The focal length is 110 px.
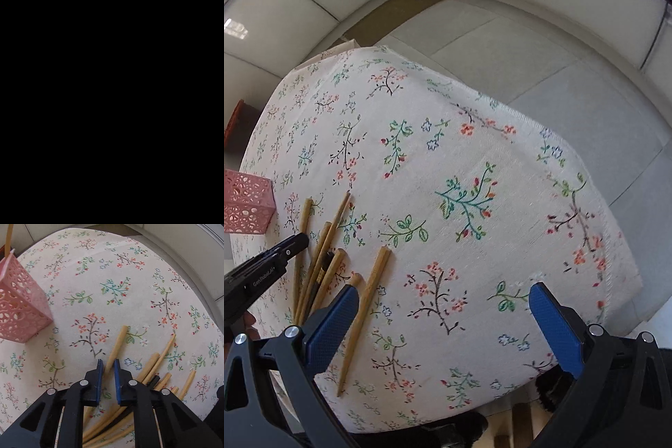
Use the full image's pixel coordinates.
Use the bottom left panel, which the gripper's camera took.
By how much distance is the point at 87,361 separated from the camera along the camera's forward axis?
0.414ft

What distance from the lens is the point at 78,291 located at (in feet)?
0.469

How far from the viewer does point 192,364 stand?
12.9 cm

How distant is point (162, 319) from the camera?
0.140m

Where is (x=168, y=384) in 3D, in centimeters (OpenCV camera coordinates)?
(8.0, 6.8, 12.3)

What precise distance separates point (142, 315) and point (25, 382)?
0.680ft

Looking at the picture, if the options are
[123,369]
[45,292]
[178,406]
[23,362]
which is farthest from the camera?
[45,292]

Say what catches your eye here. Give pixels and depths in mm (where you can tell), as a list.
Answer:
- floral tablecloth [100, 275]: 150 mm
- wooden chopstick [117, 344]: 128 mm
- pink perforated holder [9, 305]

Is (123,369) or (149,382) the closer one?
(123,369)

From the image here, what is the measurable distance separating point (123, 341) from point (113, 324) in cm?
2.4

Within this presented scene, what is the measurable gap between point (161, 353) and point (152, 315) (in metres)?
0.054

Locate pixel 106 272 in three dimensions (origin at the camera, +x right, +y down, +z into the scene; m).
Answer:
(-0.009, -0.103, 0.151)

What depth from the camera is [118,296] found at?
14.3 cm

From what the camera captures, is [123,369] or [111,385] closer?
[123,369]

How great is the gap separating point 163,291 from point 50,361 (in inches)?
7.90

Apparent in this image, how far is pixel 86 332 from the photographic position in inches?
5.22

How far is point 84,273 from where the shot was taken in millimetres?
150

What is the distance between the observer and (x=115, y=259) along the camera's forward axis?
0.520ft
